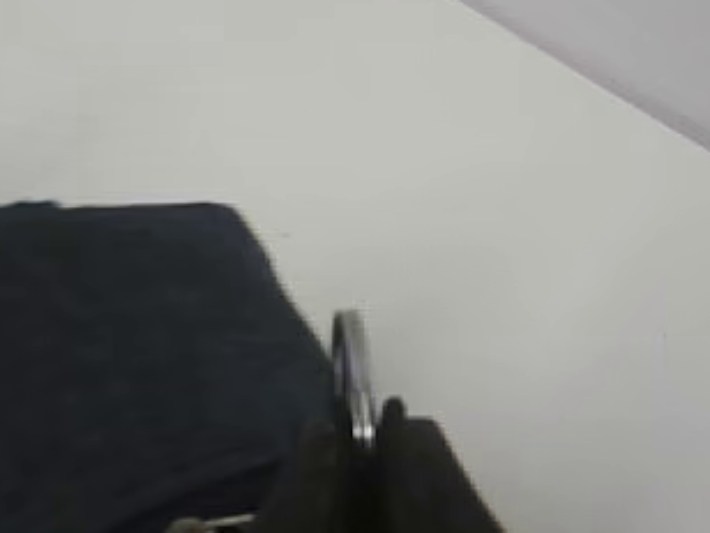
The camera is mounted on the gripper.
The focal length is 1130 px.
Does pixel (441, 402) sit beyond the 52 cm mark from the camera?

nope

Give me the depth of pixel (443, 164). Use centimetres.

Looks like 45.0 cm.

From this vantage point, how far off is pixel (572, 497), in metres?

Roughly 0.371 m.

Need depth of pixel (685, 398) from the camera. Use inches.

Roughly 15.6 in.

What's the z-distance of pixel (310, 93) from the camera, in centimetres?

About 46.5 cm.

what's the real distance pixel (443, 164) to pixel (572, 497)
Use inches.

About 5.7 in, straight-line.

